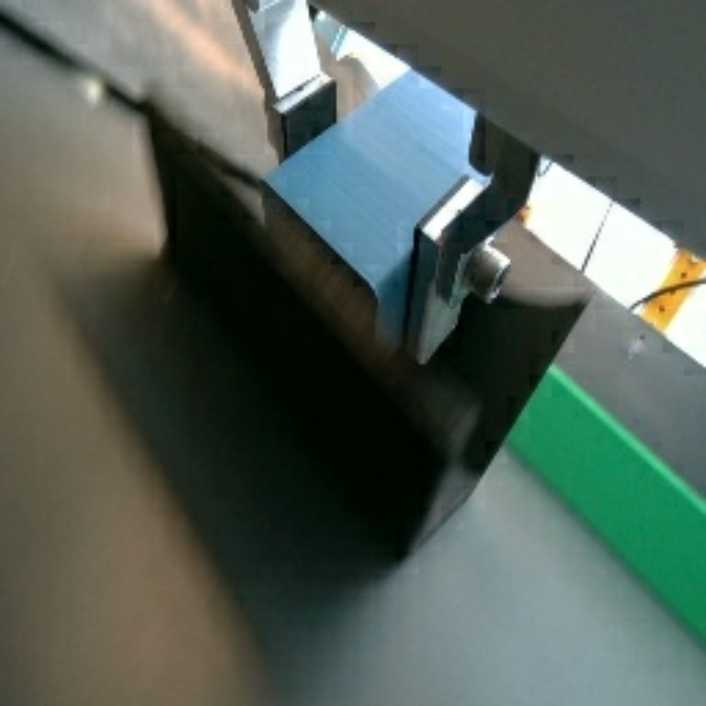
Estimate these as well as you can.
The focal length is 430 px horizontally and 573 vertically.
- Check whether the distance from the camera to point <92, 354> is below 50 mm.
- no
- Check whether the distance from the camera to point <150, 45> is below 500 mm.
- yes
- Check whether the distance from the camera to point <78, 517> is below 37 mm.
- no
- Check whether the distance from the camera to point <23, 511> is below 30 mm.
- no
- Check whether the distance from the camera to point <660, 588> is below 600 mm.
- yes
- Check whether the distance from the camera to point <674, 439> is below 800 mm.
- yes
